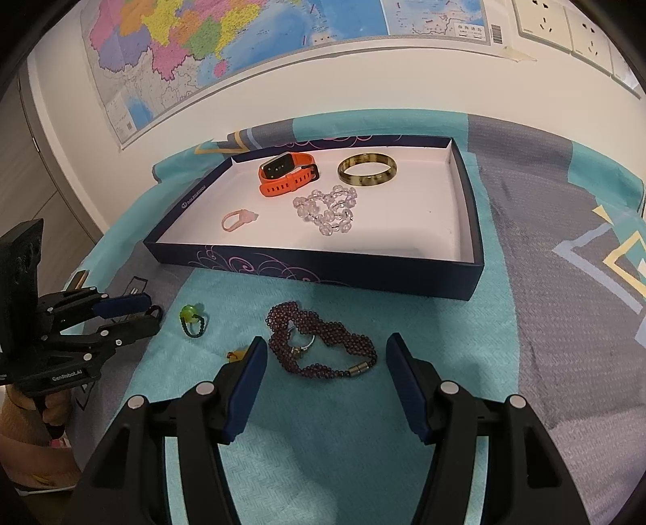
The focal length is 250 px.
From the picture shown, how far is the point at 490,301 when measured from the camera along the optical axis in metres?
0.12

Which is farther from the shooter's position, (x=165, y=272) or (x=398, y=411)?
(x=165, y=272)

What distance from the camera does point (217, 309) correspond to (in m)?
0.17

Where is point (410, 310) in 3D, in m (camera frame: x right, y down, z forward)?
(0.049, 0.018, 0.135)

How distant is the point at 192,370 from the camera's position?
0.457ft

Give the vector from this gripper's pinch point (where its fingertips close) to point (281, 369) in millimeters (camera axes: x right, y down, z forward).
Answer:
(-25, 14, 0)

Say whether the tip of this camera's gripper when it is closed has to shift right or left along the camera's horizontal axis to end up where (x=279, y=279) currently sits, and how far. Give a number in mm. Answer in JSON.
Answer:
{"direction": "left", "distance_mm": 33}

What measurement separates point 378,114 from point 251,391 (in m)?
0.34

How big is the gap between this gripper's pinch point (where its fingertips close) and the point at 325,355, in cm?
0.5

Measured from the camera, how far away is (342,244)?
180 mm

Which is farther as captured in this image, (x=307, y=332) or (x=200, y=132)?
(x=200, y=132)

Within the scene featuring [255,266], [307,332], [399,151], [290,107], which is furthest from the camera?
[290,107]

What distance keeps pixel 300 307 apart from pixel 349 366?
50 mm

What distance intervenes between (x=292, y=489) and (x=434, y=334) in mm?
108

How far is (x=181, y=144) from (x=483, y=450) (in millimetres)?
661

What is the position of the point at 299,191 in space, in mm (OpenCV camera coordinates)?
(-26, -91, 243)

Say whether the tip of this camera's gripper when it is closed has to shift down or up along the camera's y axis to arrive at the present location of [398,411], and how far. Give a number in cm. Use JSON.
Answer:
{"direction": "down", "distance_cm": 2.6}

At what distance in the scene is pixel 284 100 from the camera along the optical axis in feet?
1.02

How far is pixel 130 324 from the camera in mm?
145

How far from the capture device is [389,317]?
0.14 metres

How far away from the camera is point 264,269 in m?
0.17

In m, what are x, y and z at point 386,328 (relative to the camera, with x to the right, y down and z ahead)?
(0.034, 0.027, 0.132)

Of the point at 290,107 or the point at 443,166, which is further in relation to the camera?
the point at 290,107

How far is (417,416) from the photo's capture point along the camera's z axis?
7.0cm

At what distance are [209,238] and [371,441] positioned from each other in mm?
223

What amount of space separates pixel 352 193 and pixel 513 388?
0.20 metres

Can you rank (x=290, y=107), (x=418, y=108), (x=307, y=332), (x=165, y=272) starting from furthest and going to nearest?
(x=290, y=107) → (x=418, y=108) → (x=165, y=272) → (x=307, y=332)
